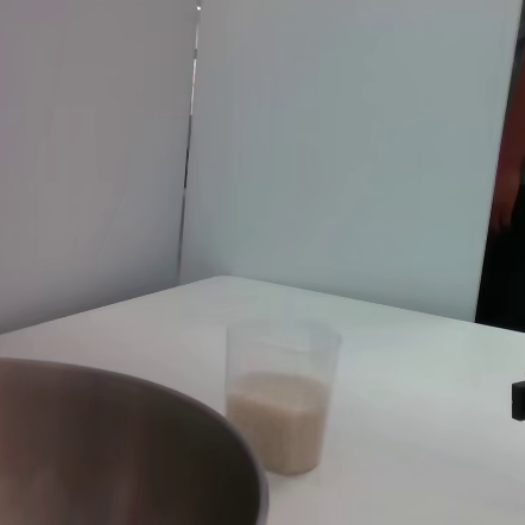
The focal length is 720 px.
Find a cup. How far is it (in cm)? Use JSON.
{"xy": [280, 361], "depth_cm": 39.2}
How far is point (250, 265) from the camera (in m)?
0.93
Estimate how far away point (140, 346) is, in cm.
62.3
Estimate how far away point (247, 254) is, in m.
0.93
